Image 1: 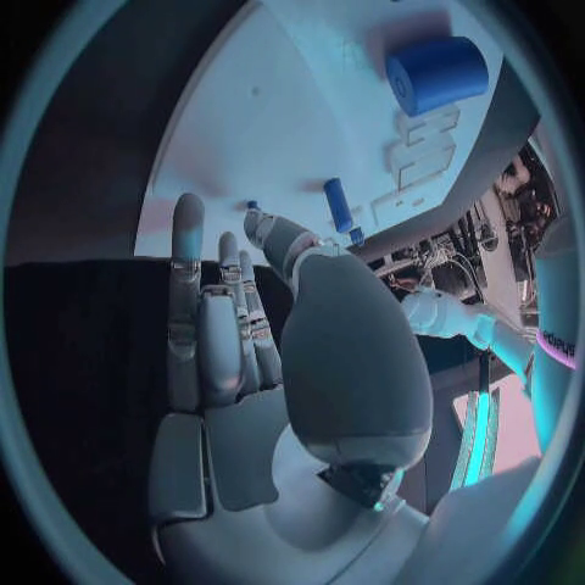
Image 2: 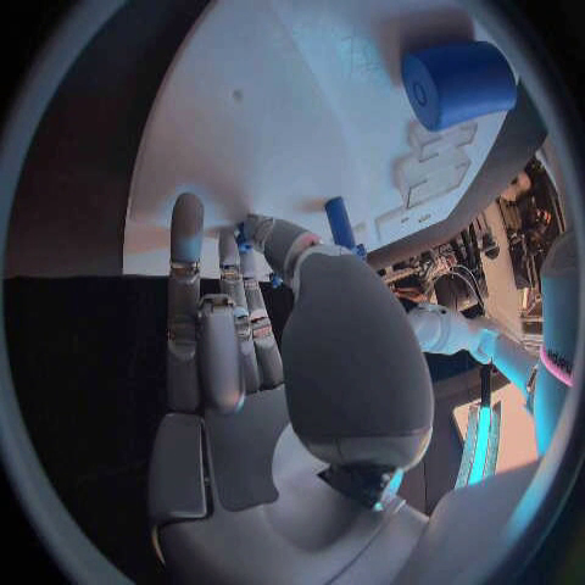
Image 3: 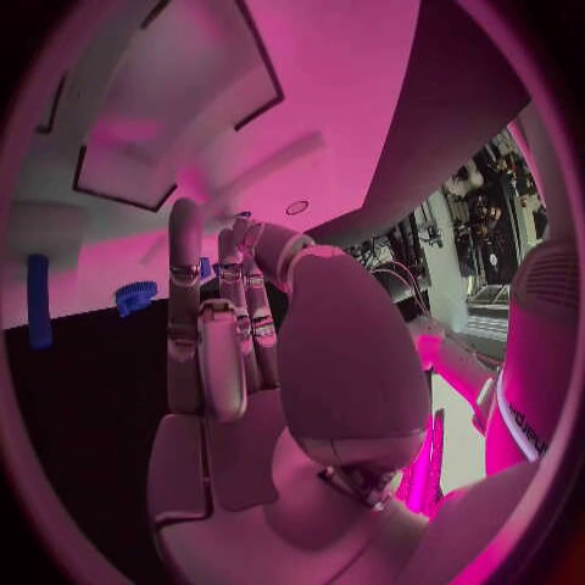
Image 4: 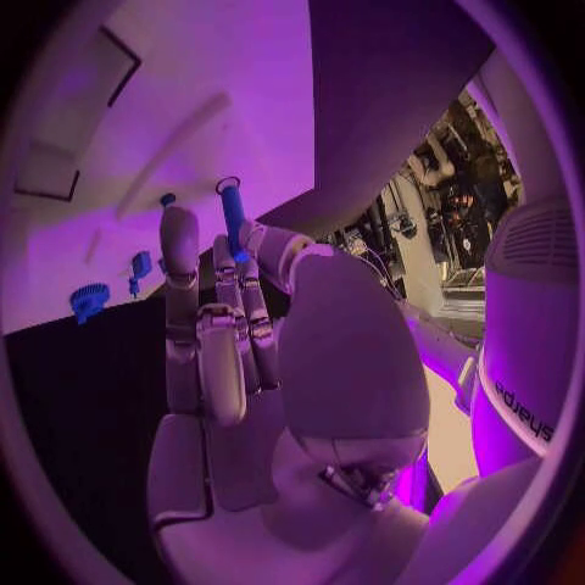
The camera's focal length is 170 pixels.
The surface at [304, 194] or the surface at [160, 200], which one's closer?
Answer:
the surface at [160, 200]
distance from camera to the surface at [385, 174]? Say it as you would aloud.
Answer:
twenty-five centimetres
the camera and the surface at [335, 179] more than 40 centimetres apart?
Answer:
no
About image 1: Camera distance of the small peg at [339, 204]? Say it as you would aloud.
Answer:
twelve centimetres
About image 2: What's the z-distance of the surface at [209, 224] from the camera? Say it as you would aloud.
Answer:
eleven centimetres
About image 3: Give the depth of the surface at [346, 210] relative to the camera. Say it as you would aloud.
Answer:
twenty-one centimetres
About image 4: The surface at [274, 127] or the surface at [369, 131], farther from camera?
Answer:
the surface at [369, 131]
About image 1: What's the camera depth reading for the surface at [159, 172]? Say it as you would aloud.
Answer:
seven centimetres
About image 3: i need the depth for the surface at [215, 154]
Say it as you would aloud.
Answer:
six centimetres
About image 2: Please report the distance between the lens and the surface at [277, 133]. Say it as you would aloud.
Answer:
seven centimetres
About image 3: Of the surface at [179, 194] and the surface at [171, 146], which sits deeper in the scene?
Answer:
the surface at [179, 194]
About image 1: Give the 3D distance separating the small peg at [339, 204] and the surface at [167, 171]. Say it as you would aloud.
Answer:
thirteen centimetres
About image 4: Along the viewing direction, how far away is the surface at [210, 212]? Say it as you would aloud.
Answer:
fifteen centimetres
